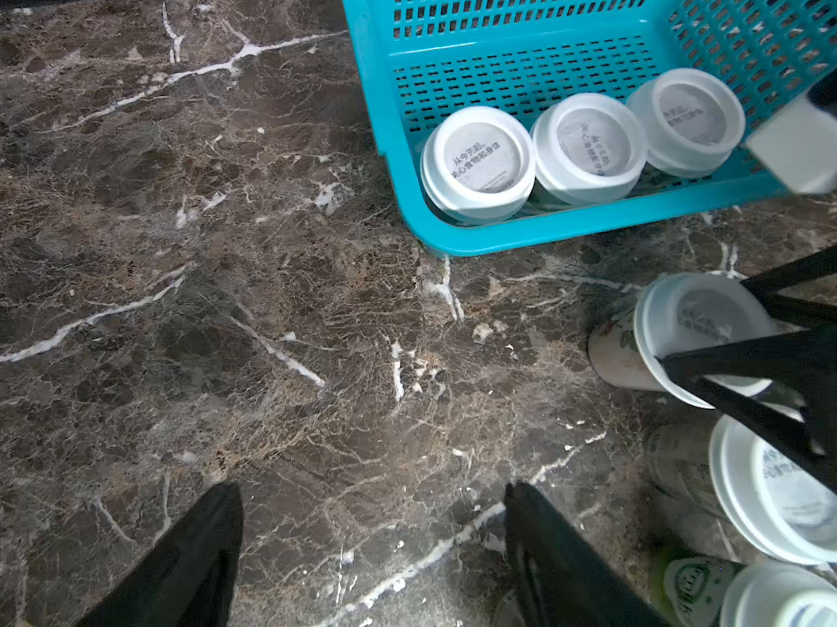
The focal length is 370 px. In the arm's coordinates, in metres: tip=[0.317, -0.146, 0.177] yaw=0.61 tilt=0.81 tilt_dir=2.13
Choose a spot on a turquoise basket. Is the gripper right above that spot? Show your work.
Turquoise basket: pixel (513, 43)
Going straight down, the gripper lands at: (361, 455)
Error right in the picture: about 0.144 m
Error up in the picture: about 0.342 m
Picture right, in the arm's axes = (cos(yaw), sin(yaw)) = (cos(0.61), sin(0.61)) = (0.820, 0.573)
Picture up, in the arm's axes = (-sin(yaw), cos(yaw)) = (-0.573, 0.820)
Move = error right * picture right + error up * picture up = 0.144 * (0.820, 0.573) + 0.342 * (-0.573, 0.820) = (-0.078, 0.363) m
Target = tip + move = (0.317, -0.146) + (-0.078, 0.363) = (0.239, 0.217) m
Distance to move = sqrt((-0.078)^2 + 0.363^2) = 0.371 m
Lined up (within 0.02 m)? 0.371 >= 0.02, so no
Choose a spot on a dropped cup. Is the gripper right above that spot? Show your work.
Dropped cup: pixel (694, 312)
Going straight down, the gripper lands at: (361, 455)
Error right in the picture: about 0.181 m
Error up in the picture: about 0.072 m
Picture right, in the arm's axes = (cos(yaw), sin(yaw)) = (cos(0.61), sin(0.61)) = (0.820, 0.573)
Picture up, in the arm's axes = (-sin(yaw), cos(yaw)) = (-0.573, 0.820)
Move = error right * picture right + error up * picture up = 0.181 * (0.820, 0.573) + 0.072 * (-0.573, 0.820) = (0.107, 0.163) m
Target = tip + move = (0.317, -0.146) + (0.107, 0.163) = (0.424, 0.017) m
Distance to move = sqrt(0.107^2 + 0.163^2) = 0.195 m
Lined up (within 0.02 m)? 0.195 >= 0.02, so no
